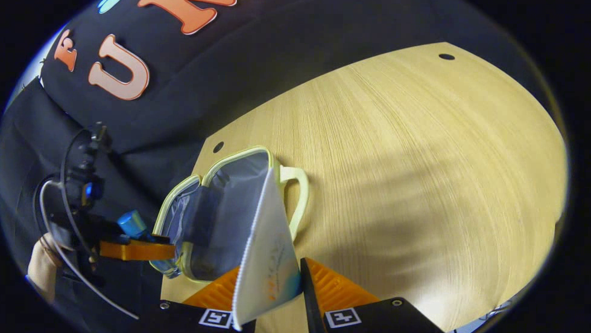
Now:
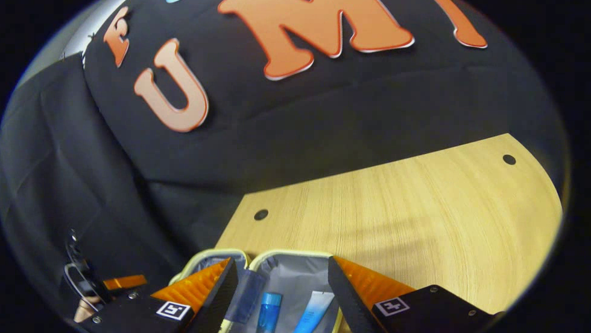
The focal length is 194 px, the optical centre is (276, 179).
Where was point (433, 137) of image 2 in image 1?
[353, 45]
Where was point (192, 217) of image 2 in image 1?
[167, 174]
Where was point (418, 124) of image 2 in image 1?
[331, 36]
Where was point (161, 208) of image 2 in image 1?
[138, 173]
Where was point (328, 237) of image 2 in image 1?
[271, 145]
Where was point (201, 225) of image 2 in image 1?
[177, 179]
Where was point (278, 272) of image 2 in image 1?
[230, 185]
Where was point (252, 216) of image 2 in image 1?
[212, 151]
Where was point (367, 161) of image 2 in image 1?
[296, 78]
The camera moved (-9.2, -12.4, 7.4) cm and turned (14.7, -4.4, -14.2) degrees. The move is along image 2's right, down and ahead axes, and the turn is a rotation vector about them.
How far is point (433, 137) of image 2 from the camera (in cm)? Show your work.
Match in image 1: (353, 45)
Lens distortion: too large to triangulate
Estimated depth: about 39.7 cm
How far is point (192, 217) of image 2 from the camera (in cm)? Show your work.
Match in image 1: (167, 174)
Lens distortion: too large to triangulate
Estimated depth: about 78.8 cm
